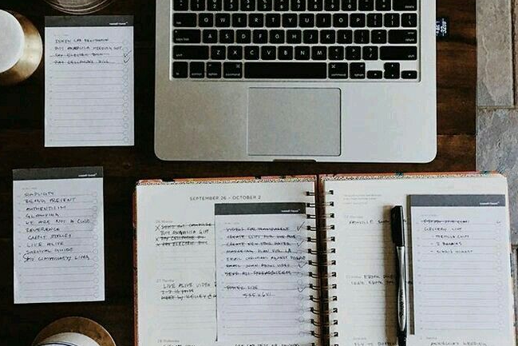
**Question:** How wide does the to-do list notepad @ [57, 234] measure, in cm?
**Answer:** Probably around 9.6 centimeters.

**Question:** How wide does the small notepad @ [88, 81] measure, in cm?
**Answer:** Probably around 9.6 centimeters.

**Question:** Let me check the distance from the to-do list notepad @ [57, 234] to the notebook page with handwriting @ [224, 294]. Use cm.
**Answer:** I get 19.3 centimeters.

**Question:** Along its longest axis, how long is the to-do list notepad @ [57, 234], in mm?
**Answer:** My estimate is 143 millimeters.

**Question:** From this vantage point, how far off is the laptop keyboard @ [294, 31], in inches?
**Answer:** 42.3 inches, roughly.

